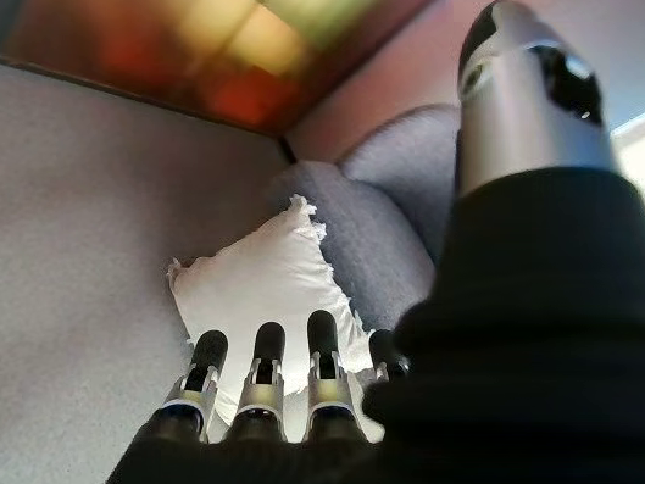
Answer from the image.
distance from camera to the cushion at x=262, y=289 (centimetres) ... 74.4
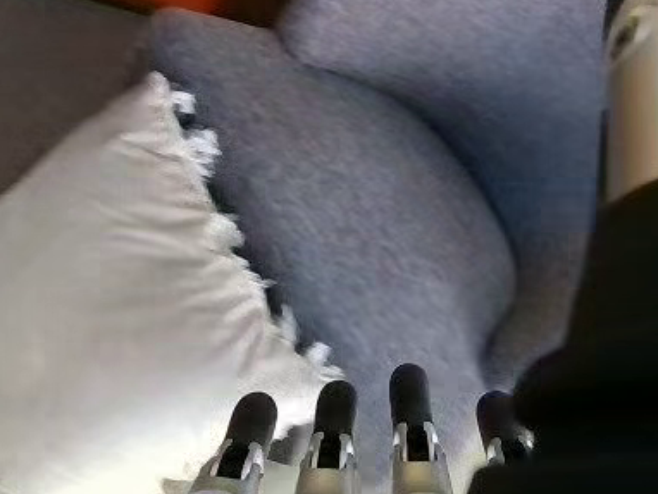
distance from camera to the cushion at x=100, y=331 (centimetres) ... 49.5
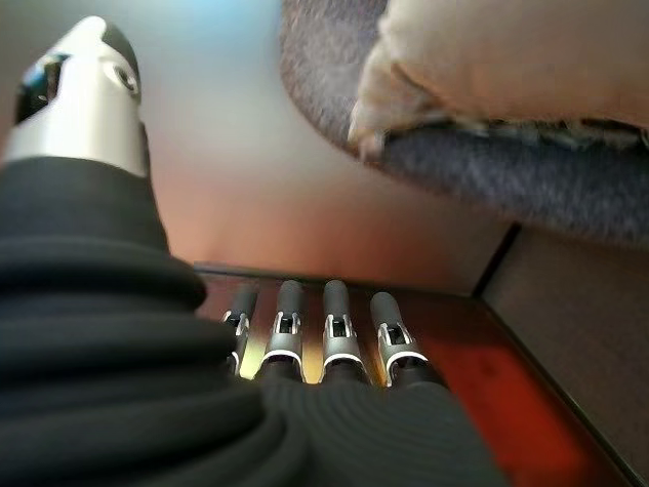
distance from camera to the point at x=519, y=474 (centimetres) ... 58.3
